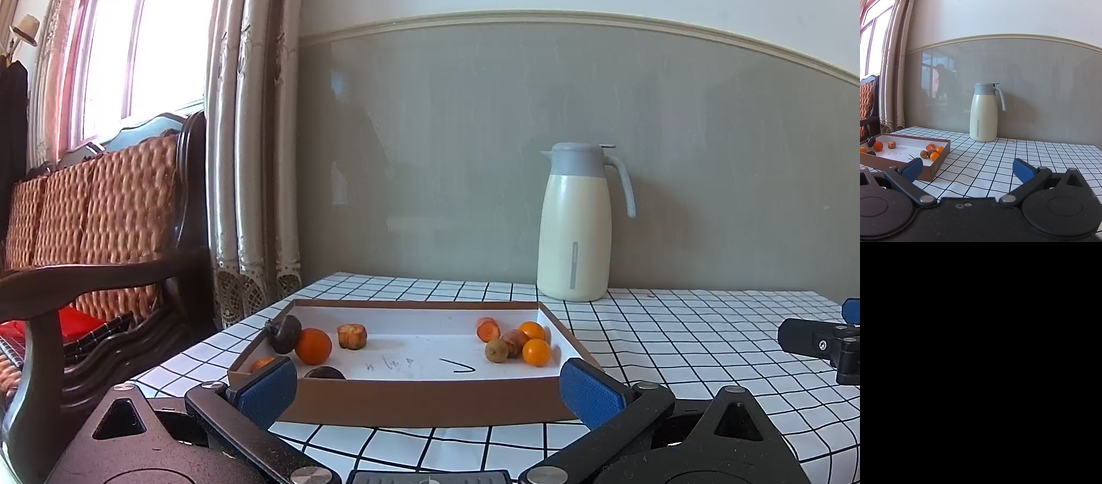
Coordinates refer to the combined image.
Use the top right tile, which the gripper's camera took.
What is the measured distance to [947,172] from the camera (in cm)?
37.0

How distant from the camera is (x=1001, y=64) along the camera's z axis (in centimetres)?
70.5

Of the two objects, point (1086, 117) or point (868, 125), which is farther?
point (868, 125)

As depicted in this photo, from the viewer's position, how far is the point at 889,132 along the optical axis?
0.81 meters

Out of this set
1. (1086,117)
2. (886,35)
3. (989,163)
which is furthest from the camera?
(886,35)

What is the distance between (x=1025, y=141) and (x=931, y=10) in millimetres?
1143

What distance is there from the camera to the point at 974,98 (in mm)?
662

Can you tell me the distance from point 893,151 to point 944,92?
48.5 cm

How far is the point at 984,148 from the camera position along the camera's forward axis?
583 mm

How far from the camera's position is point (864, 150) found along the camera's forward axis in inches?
14.41

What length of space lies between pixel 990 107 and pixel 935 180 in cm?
41.0

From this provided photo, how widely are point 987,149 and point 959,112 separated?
33.0cm

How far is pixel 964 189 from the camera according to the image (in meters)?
0.30

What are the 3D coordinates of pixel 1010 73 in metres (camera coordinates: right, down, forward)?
(0.158, -0.255, 0.701)

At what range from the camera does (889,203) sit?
0.138ft

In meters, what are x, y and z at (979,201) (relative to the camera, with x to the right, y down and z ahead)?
(0.000, 0.036, 0.055)

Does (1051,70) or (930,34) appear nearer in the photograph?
(1051,70)
